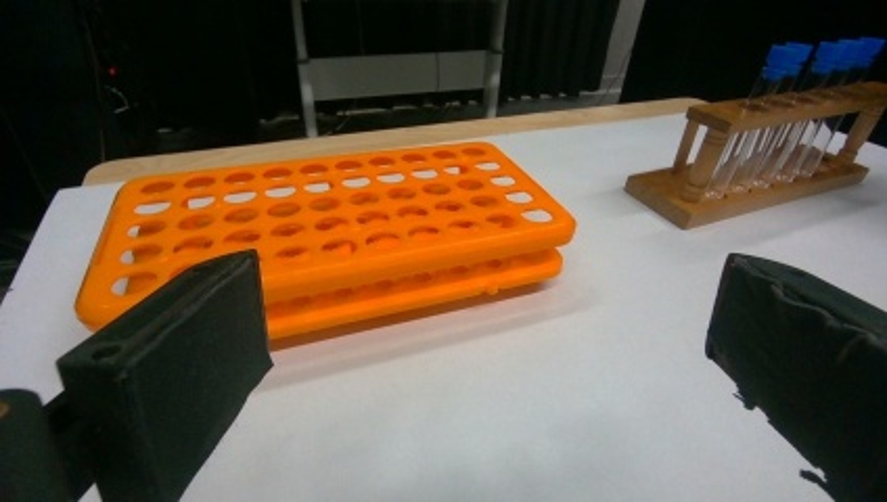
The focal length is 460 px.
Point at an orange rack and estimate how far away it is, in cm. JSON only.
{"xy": [396, 231], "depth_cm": 24.1}
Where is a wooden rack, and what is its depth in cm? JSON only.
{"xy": [670, 189], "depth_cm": 37.0}
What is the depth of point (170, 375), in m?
0.061
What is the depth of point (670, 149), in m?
0.479
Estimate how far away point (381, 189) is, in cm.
27.8
